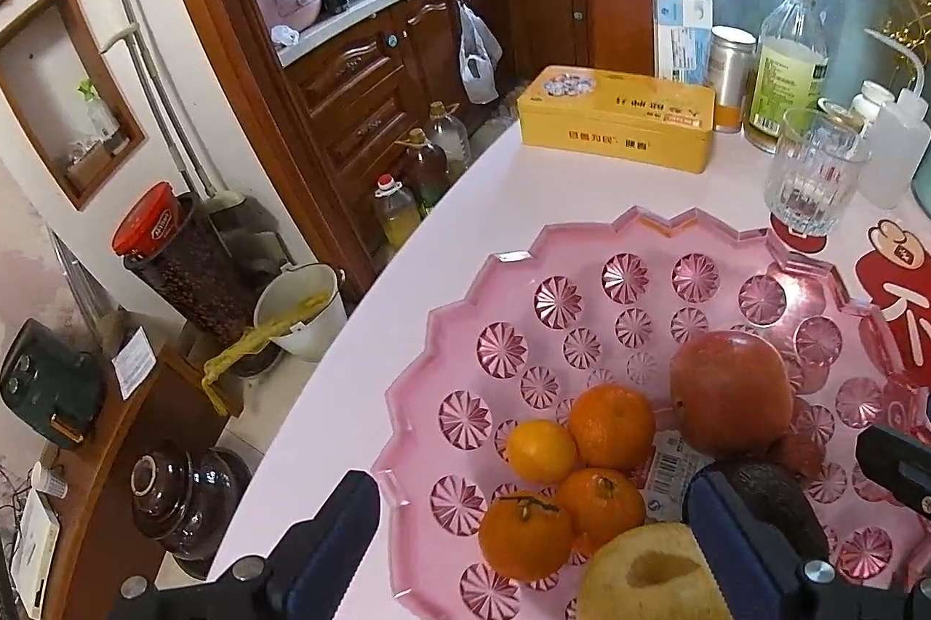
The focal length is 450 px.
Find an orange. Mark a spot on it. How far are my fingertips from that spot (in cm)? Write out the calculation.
Where the fingertips would meet: pixel (527, 475), depth ≈ 13.1 cm
Orange: pixel (610, 422), depth ≈ 21.3 cm
Forward = object depth − fingertip depth = 21.3 − 13.1 = 8.2 cm
Right of the fingertips ≈ 4.0 cm
Down from the fingertips ≈ -0.4 cm
Total distance = √(forward² + right² + down²) = √(8.2² + 4.0² + (-0.4)²) = 9.1 cm
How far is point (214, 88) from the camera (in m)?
0.666
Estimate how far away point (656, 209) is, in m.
0.344
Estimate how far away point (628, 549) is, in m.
0.159
